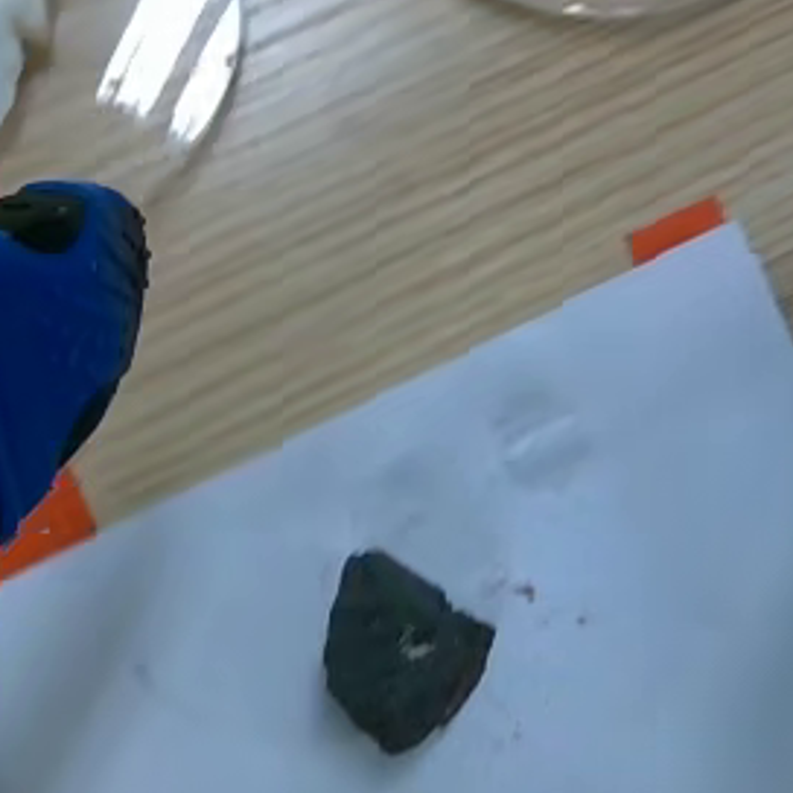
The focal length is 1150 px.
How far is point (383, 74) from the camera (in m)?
0.203
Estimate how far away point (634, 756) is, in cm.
18.6
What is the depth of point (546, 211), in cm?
20.3
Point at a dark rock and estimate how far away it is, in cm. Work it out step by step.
Location: (406, 657)
Edges: (330, 609), (458, 705)
Apparent size = sqrt((458 - 330)^2 + (705 - 609)^2) = 160 px
True size: about 2.4 cm
Depth = focal length * true size / apparent size = 1150 * 2.4 / 160 = 17.2 cm
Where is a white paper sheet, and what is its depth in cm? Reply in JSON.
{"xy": [718, 715], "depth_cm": 19.0}
